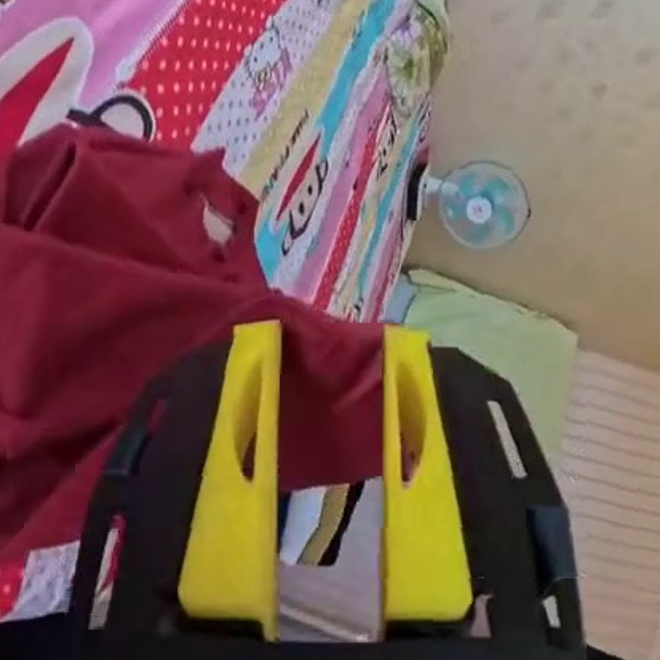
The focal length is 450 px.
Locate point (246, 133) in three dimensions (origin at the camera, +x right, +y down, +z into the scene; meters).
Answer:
(-0.096, -0.226, 0.485)

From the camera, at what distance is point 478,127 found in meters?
1.551

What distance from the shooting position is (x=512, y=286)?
2.443 m

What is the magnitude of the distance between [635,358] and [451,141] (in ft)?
6.913

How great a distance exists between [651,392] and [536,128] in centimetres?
224.1

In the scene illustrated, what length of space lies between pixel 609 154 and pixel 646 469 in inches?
87.32

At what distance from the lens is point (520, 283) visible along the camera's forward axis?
239.7 centimetres

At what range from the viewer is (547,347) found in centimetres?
251.9

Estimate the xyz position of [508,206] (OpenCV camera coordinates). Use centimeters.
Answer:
(65.2, -45.1, 153.0)

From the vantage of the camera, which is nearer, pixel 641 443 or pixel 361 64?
pixel 361 64

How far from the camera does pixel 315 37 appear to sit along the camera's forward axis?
55.8 cm

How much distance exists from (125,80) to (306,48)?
343 mm

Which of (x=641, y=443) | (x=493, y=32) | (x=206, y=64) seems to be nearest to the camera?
(x=206, y=64)

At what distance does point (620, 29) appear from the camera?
0.978m

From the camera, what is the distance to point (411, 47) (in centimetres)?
99.6

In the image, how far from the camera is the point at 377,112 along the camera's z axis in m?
0.985

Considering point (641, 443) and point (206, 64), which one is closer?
point (206, 64)

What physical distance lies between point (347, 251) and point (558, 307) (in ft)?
6.322

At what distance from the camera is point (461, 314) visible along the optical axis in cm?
256.4

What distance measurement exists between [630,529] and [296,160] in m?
3.087

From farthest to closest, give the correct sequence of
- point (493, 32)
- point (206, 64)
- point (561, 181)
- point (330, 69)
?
point (561, 181), point (493, 32), point (330, 69), point (206, 64)

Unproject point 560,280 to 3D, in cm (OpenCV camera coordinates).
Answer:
(123.3, -26.9, 221.6)

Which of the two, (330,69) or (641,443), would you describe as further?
(641,443)
